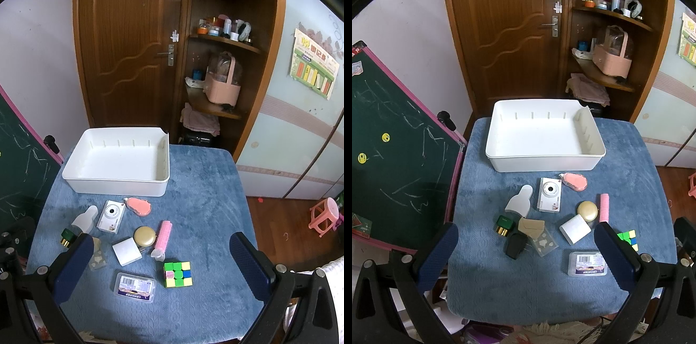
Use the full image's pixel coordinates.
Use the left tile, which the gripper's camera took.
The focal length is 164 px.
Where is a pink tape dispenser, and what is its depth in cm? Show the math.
Position in the image: (139, 207)
Opposite edges: (126, 204), (150, 209)
Size in pixels = √((150 − 126)² + (209 − 204)²) = 25 px
True size ≈ 6.9 cm
Distance = focal length × true size ÷ size in pixels = 164 × 6.9 ÷ 25 = 45.3 cm
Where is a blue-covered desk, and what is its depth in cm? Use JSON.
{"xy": [207, 191], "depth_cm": 49.8}
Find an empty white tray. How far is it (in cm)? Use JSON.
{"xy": [117, 185], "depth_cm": 42.7}
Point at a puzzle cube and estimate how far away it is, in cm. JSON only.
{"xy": [177, 274], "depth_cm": 30.3}
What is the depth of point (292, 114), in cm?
63.5
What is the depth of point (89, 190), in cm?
44.9
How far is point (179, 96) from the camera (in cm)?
121.8
